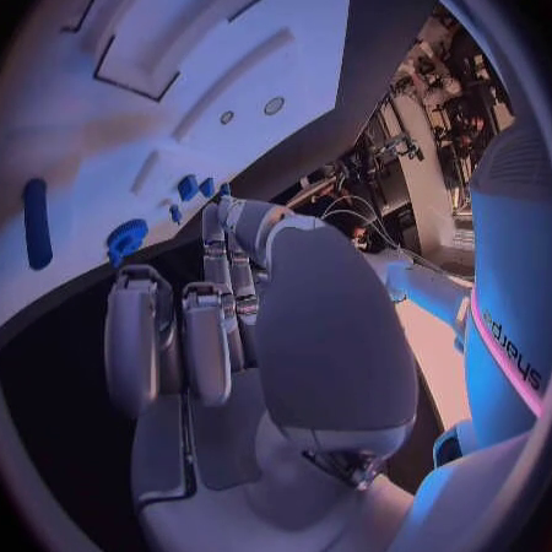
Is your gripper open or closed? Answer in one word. Open
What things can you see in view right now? I can see a grey robot hand, a white panel, a blue gear, other small blue parts, a robot body with a pink strip, and cables and equipment in the background.
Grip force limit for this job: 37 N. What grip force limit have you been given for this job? The grip force limit for this job is 37 N.
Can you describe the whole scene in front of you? A grey, multi-fingered robot hand reaches over a dark surface beside a white panel with recessed shapes and several small blue parts, one of them toothed like a gear. To the right is a blue-lit robot body with a glowing pink strip and dark lettering. Cables and cluttered equipment fill the background.
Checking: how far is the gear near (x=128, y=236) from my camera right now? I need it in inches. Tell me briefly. That's 6.5 in.
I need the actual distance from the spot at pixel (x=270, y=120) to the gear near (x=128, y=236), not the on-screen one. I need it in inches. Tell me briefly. Looks like 8.5 in.
